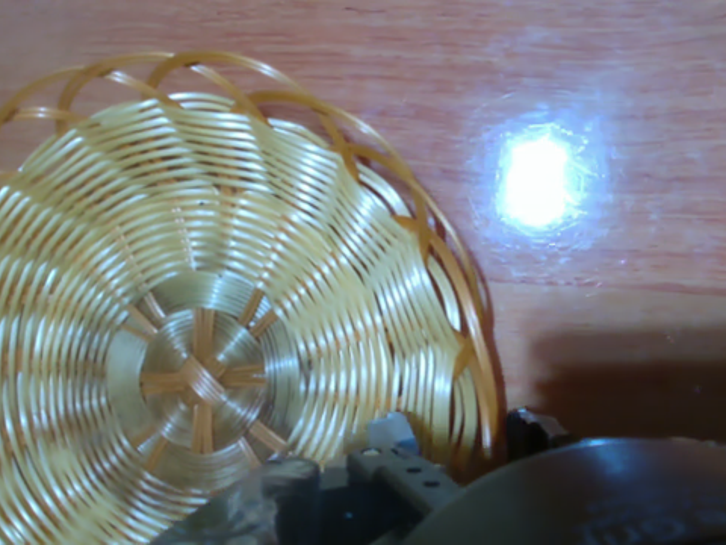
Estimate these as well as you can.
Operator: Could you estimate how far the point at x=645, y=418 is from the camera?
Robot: about 222 mm
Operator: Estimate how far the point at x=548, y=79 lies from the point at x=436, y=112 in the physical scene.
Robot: about 38 mm
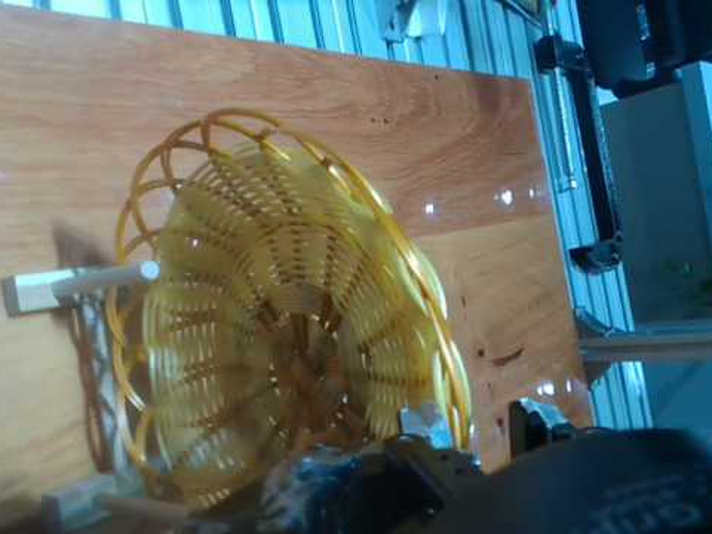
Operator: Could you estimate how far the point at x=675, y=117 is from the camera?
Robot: about 1896 mm
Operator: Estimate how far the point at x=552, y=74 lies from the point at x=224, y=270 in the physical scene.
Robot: about 653 mm
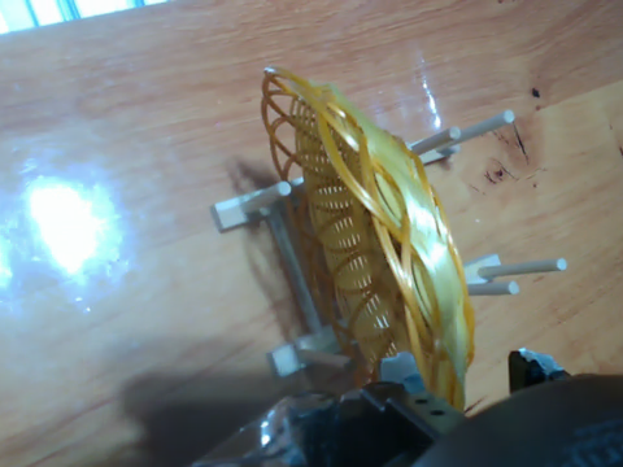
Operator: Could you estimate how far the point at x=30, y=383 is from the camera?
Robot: about 387 mm
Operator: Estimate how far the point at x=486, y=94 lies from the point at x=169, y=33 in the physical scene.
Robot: about 275 mm
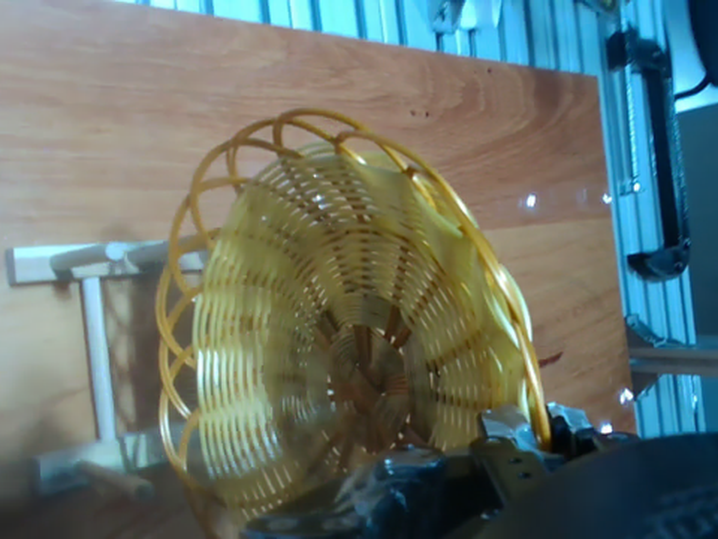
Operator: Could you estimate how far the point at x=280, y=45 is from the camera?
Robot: about 511 mm
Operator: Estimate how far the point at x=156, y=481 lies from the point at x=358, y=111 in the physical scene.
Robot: about 311 mm
